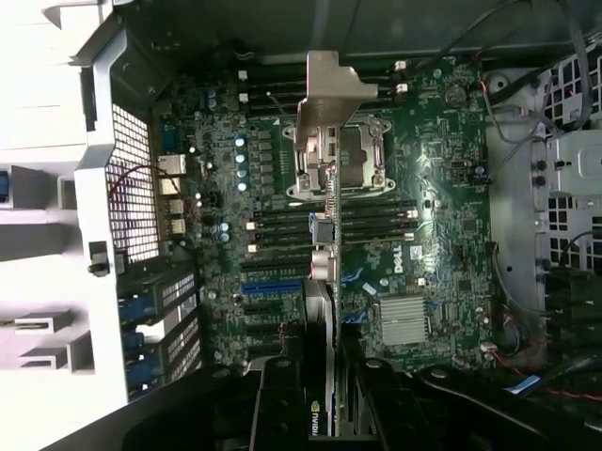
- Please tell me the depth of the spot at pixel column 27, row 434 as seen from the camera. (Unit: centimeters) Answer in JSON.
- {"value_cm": 37}
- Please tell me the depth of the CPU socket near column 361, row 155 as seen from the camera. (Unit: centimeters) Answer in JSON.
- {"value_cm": 34}
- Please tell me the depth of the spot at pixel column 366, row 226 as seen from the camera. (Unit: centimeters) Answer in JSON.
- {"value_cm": 35}
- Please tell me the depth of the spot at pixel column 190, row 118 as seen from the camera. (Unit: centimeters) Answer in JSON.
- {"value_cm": 34}
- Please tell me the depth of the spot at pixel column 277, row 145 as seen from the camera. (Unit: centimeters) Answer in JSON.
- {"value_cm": 35}
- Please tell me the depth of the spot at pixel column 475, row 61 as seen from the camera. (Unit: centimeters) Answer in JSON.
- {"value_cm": 35}
